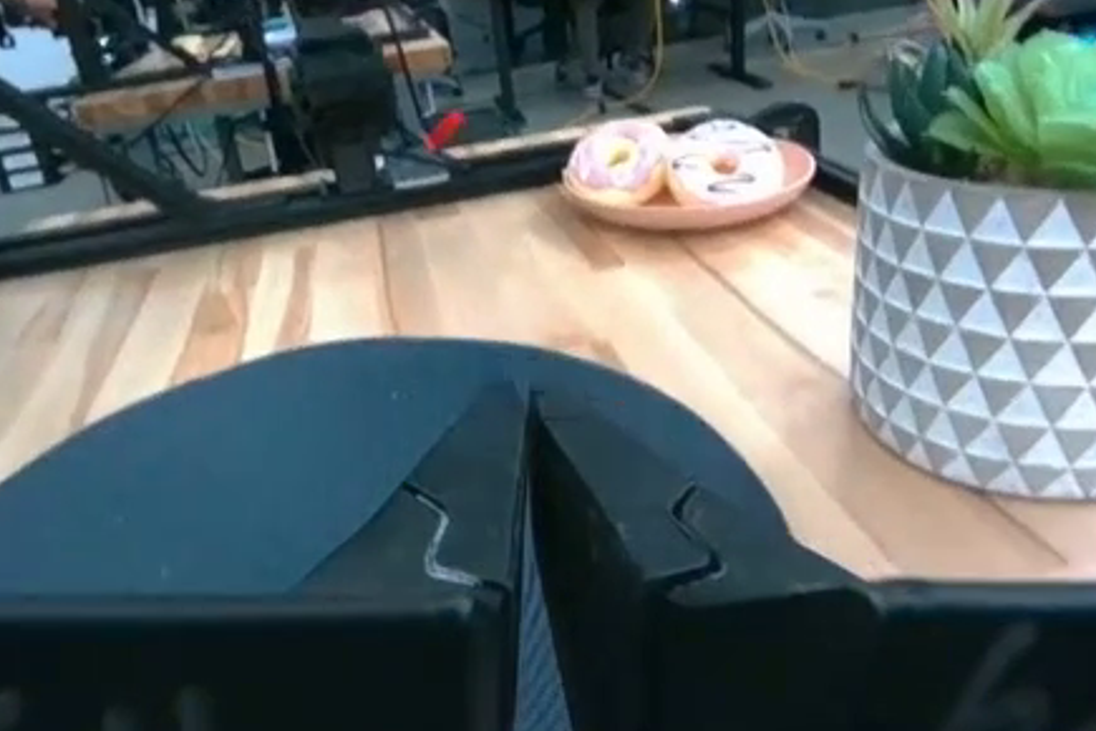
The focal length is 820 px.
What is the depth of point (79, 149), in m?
0.69
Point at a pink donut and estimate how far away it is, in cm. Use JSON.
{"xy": [618, 160], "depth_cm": 65.7}
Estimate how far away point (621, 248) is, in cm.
59.7
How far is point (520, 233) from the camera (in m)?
0.66
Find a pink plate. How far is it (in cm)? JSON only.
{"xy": [661, 215], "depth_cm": 59.3}
